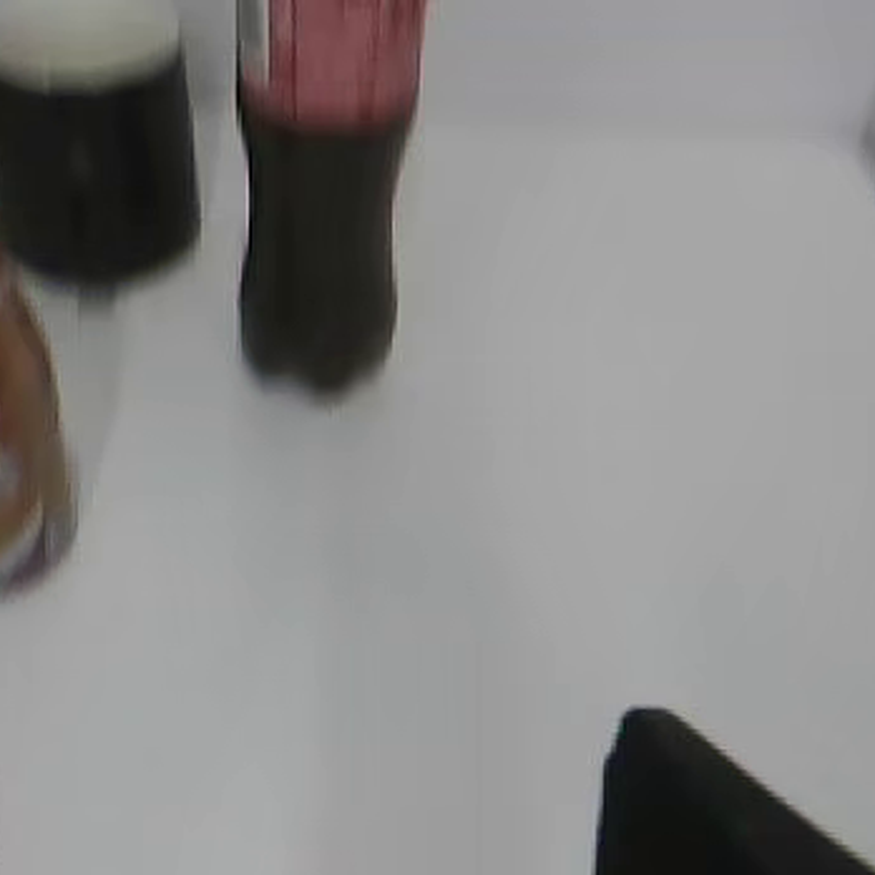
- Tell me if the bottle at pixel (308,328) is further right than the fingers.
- yes
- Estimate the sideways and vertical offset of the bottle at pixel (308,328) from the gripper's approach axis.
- right by 1.0 centimetres; down by 3.7 centimetres
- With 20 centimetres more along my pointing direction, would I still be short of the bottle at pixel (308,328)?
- yes
